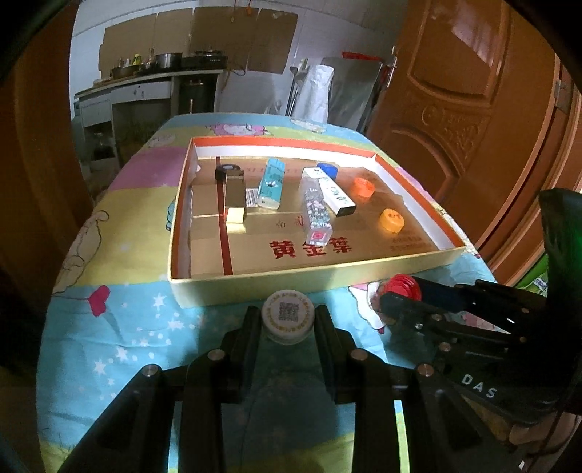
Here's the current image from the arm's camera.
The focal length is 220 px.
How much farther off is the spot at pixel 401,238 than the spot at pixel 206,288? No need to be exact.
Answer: Approximately 4 inches.
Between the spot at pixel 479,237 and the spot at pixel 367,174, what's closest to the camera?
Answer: The spot at pixel 367,174.
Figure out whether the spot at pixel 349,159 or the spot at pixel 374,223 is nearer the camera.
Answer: The spot at pixel 374,223.
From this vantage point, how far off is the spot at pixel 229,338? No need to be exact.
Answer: Approximately 4 inches.
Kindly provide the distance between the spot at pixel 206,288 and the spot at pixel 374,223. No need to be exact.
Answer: Approximately 8 inches.
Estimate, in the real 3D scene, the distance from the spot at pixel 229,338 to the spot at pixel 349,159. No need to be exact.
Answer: Approximately 13 inches.
